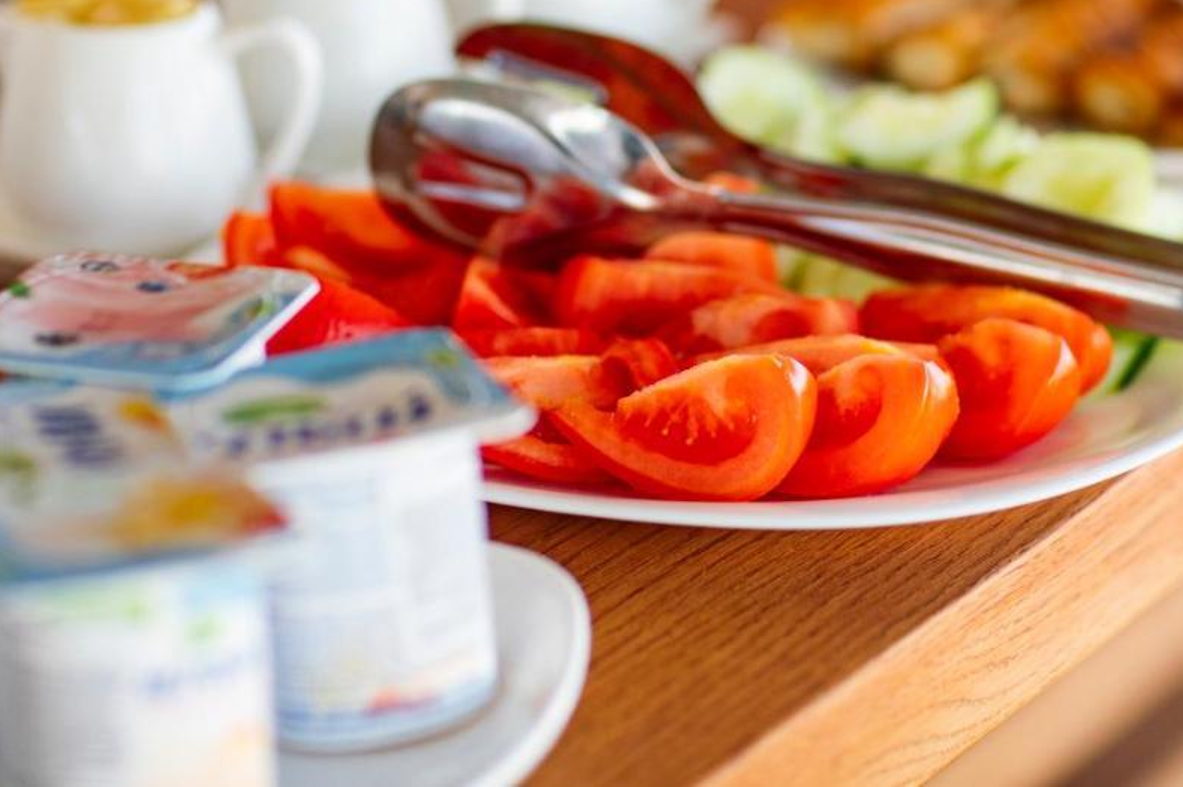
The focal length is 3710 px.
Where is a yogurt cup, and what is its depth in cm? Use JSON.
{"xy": [370, 531], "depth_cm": 62.8}
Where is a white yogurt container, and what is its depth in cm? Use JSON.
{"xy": [83, 596], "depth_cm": 58.8}
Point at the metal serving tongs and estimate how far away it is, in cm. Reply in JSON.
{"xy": [905, 201], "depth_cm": 80.6}
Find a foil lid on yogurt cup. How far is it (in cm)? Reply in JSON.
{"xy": [69, 481], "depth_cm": 61.5}
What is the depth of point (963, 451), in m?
0.768
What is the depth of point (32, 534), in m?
0.597
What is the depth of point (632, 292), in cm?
79.9
